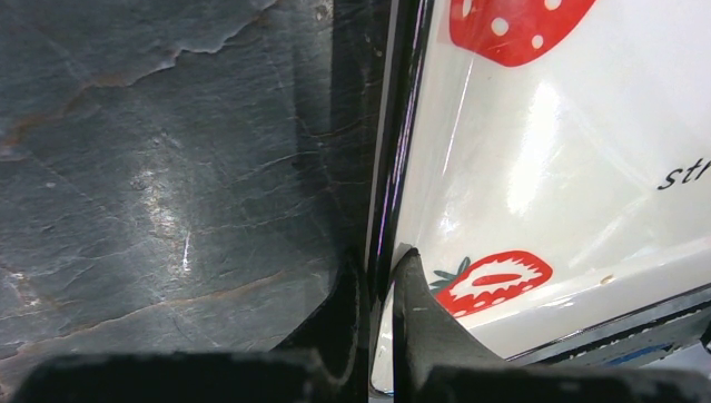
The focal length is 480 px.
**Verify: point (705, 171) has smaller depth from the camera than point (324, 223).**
no

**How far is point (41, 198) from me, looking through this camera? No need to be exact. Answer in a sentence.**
That's 10 centimetres.

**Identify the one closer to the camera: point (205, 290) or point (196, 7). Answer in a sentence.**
Point (196, 7) sits closer.

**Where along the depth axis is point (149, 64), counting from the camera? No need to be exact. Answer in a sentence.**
I'd estimate 8 centimetres.

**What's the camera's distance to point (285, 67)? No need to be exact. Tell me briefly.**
9 centimetres from the camera.

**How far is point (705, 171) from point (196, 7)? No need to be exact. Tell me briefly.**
Close to 20 centimetres.

